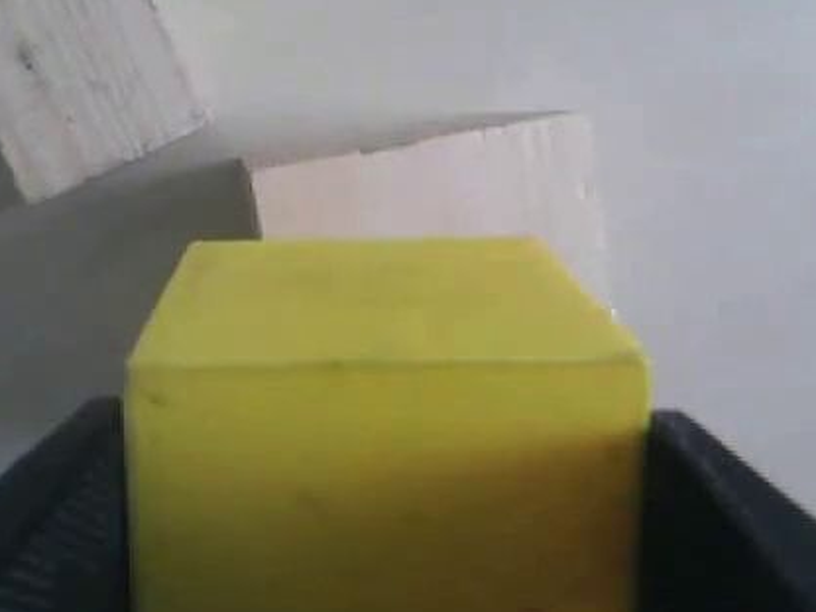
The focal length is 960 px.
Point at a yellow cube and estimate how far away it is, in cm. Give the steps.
Location: (384, 433)
Endpoints: (130, 487), (638, 487)
Size in the image = 638 - 130 = 508 px
Actual size ~ 5.6 cm
Distance = focal length * actual size / size in the image = 960 * 5.6 / 508 = 10.6 cm
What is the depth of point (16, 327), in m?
0.28
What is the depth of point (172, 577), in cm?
11.0
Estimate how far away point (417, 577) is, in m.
0.11
